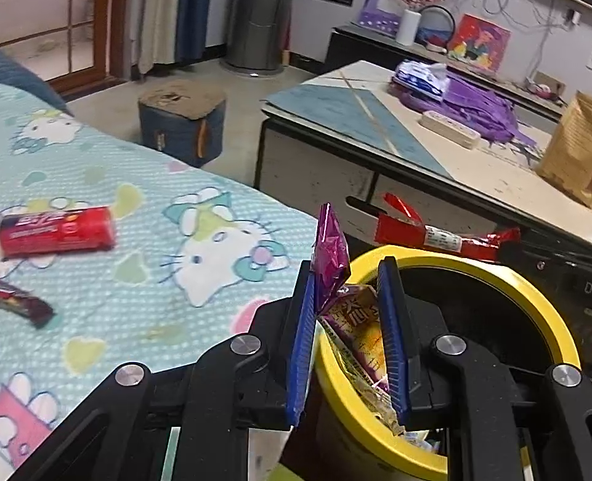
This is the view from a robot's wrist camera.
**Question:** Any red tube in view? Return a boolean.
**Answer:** True

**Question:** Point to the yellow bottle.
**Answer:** Not found

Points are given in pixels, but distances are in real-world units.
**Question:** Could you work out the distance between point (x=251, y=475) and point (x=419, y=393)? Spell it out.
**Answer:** Fifteen centimetres

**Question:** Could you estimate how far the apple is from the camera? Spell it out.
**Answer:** No apple in view

